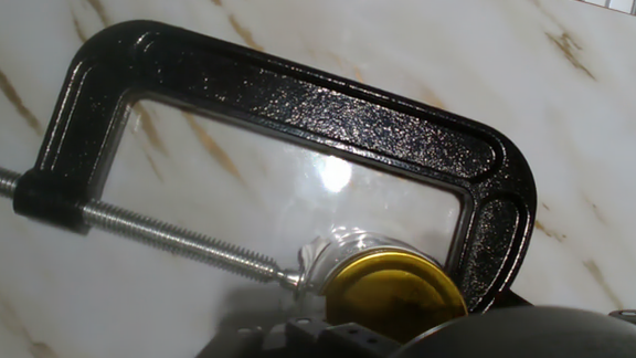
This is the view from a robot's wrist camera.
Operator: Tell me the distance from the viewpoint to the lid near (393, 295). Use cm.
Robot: approximately 22.7 cm
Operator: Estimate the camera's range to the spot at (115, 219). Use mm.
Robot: approximately 298 mm
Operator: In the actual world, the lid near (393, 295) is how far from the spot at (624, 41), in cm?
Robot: approximately 24.8 cm
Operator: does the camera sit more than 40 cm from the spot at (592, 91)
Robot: no
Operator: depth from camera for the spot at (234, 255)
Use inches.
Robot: approximately 11.9 in
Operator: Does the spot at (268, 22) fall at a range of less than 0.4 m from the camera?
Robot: yes
